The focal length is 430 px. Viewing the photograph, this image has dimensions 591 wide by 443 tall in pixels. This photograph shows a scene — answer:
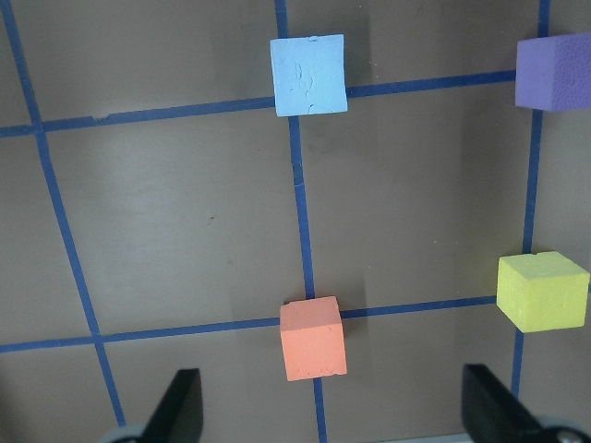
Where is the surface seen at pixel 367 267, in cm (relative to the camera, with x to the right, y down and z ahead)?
(7.6, 4.8, 46.5)

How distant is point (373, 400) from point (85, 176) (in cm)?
41.3

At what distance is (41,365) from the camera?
0.495 metres

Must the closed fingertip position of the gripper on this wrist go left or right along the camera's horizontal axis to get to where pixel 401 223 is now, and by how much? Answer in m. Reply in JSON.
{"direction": "right", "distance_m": 0.097}

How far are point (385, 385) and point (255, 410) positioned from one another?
0.161 metres

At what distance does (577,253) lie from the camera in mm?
465

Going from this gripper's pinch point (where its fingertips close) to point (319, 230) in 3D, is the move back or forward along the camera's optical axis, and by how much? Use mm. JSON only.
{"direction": "forward", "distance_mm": 289}

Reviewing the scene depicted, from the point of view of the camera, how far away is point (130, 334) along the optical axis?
484 millimetres

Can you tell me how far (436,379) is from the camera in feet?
1.688

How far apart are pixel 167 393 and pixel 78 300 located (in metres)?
0.397

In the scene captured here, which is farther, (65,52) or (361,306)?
(361,306)

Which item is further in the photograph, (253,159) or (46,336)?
(46,336)

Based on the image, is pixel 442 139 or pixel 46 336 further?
pixel 46 336

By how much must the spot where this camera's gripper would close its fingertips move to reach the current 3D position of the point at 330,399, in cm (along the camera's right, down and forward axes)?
(2.8, 15.7, 36.0)

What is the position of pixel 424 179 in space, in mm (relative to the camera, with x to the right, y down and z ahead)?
(129, -44, 435)

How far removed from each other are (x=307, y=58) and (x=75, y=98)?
0.741 ft

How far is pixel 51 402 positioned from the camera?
0.513m

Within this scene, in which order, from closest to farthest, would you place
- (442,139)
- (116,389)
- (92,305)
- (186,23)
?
1. (186,23)
2. (442,139)
3. (92,305)
4. (116,389)

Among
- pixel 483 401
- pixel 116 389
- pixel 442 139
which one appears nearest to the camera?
pixel 483 401

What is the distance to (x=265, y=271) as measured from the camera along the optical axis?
46.3 centimetres

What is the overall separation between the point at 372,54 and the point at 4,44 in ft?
1.102

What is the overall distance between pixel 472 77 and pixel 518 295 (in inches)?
8.62

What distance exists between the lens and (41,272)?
0.458 m

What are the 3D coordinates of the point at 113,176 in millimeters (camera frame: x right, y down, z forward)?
(-183, -46, 427)

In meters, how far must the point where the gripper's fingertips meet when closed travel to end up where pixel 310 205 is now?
0.291

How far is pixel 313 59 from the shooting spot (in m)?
0.343

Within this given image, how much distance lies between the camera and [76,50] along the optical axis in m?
0.389
